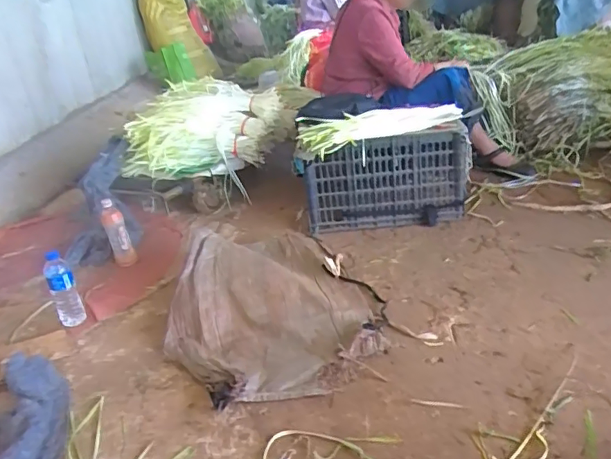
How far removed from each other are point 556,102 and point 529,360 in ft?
4.29

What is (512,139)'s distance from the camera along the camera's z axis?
2.02 m

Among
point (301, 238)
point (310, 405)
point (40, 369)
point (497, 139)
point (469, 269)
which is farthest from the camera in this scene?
point (497, 139)

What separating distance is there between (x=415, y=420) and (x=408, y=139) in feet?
2.99

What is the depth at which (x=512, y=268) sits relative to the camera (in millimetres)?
1403

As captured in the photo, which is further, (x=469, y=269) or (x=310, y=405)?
(x=469, y=269)

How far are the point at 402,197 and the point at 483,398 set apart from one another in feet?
2.63

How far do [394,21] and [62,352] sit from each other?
148.5 centimetres

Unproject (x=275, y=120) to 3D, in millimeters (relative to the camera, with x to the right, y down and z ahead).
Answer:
(-113, -406, 1945)

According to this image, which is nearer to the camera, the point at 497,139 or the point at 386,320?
the point at 386,320

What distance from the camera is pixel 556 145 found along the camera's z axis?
6.703ft

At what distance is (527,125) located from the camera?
2016 mm

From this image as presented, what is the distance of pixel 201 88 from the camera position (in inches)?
75.41

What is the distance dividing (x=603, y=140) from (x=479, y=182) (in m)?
0.56

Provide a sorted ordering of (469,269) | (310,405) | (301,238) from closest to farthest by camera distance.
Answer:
(310,405) → (469,269) → (301,238)

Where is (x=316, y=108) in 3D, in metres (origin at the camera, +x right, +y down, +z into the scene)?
(0.037, -0.417, 1.790)

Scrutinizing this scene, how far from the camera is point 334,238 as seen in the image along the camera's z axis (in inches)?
65.59

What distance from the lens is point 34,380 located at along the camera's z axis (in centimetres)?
118.3

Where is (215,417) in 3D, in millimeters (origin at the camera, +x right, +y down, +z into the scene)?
(-181, 375, 1038)

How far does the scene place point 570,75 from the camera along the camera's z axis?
2002mm

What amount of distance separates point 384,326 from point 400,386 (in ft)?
0.59

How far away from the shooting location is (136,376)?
3.894 feet

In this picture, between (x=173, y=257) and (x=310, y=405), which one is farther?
(x=173, y=257)
